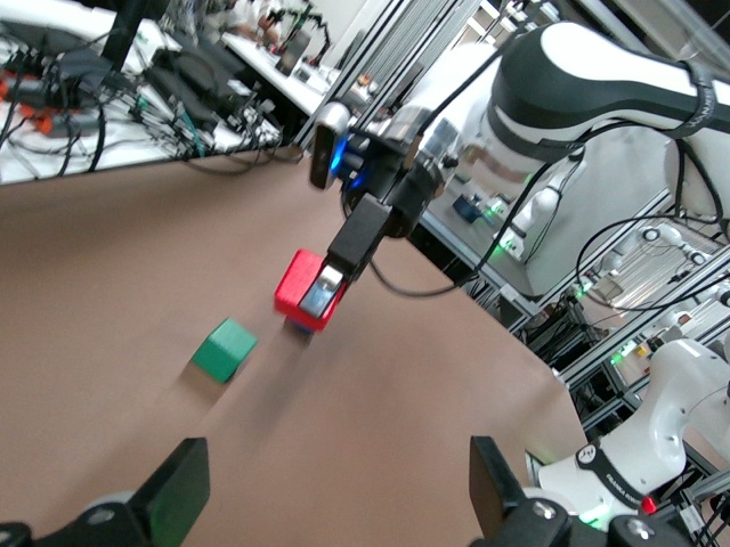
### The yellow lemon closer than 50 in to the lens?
No yellow lemon in view

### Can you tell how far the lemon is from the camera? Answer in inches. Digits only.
Can't see any lemon

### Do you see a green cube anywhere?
Yes

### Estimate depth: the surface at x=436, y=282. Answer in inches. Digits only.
56.8

